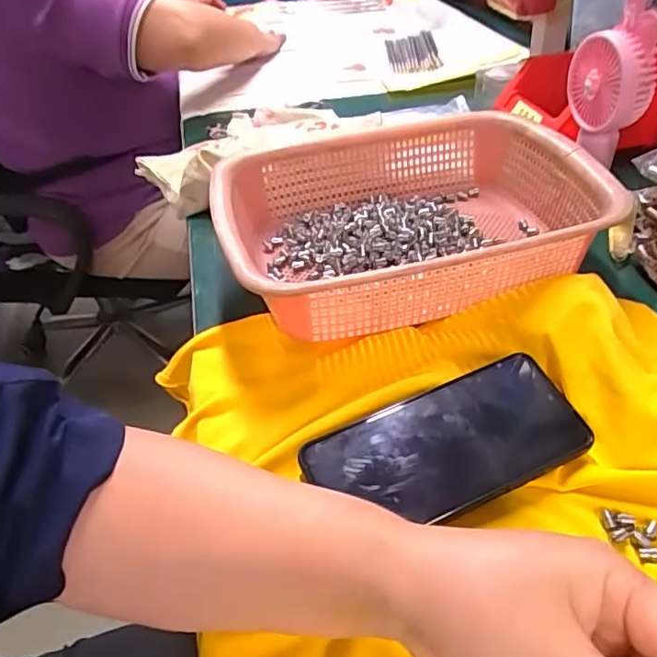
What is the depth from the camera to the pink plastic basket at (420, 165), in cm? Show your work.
Edges: (226, 262), (619, 181)
Real span across the view ≈ 32.8 cm
Apparent span = √((619 − 226)² + (262 − 181)²) = 401 px
Focal length ≈ 540 px
Distance from the camera = focal length × real span ÷ apparent span = 540 × 32.8 ÷ 401 = 44.2 cm
